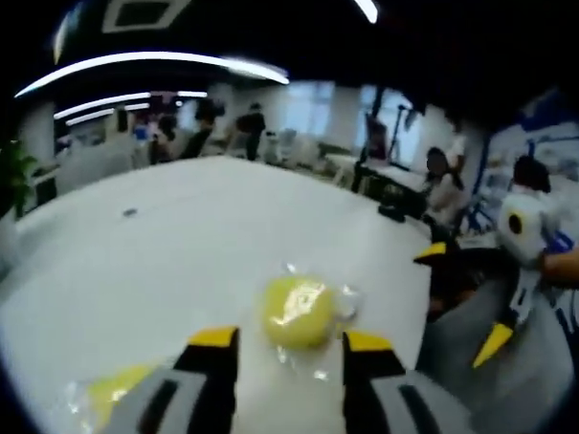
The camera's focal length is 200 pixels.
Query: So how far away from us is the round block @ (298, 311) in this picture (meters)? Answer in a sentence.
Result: Looking through the camera, the round block @ (298, 311) is about 0.173 meters away.
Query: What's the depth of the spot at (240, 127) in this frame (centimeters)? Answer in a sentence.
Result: From the viewpoint of this photo, the spot at (240, 127) is 292.1 centimeters away.
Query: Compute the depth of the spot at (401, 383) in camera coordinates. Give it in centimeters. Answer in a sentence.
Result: The z-distance from the camera to the spot at (401, 383) is 4.3 centimeters.
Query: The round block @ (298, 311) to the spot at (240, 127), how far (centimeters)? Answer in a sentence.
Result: The actual distance between the round block @ (298, 311) and the spot at (240, 127) is close to 324.1 centimeters.
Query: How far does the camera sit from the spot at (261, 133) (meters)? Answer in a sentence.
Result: In this image, the depth of the spot at (261, 133) is roughly 3.332 meters.
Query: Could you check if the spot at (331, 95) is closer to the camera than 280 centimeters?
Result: no
